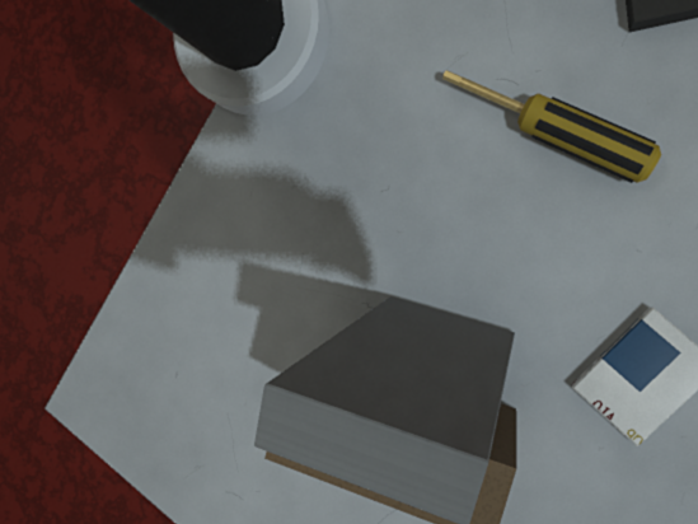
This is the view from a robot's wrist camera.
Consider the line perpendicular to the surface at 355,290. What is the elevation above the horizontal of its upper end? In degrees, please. 90°
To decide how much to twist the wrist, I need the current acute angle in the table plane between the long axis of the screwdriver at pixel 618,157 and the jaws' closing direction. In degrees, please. 28°
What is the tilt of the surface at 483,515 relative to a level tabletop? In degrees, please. 0°
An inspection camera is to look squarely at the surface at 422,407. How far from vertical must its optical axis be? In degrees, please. 80°
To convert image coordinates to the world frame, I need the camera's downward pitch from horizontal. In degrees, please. 72°
